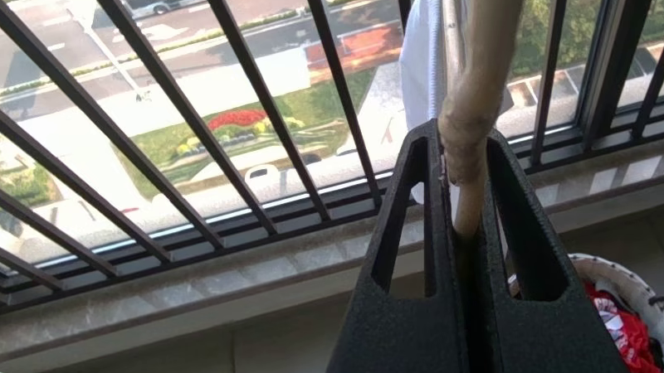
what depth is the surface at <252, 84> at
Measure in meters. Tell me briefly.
The surface at <252, 84> sits about 0.788 m away.
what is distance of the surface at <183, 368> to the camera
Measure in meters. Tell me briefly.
Roughly 1.283 m.
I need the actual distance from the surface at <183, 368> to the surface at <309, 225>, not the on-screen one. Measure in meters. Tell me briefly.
About 0.484 m.
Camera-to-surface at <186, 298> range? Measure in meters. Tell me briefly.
It's about 1.119 m away.
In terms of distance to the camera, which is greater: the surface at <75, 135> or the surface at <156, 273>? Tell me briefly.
The surface at <156, 273> is further away.
